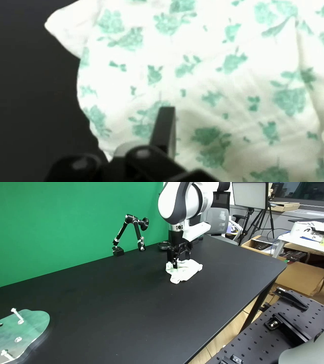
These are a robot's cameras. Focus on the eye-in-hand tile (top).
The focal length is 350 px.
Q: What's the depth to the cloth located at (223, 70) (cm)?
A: 16.1 centimeters
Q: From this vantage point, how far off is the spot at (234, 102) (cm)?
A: 16.1 centimeters
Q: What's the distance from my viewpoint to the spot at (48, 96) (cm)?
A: 24.2 centimeters
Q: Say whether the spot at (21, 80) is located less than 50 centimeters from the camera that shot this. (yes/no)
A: yes
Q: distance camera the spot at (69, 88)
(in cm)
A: 23.8 centimeters
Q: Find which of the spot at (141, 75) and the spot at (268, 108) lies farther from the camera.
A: the spot at (141, 75)
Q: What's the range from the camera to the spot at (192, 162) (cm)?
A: 17.5 centimeters
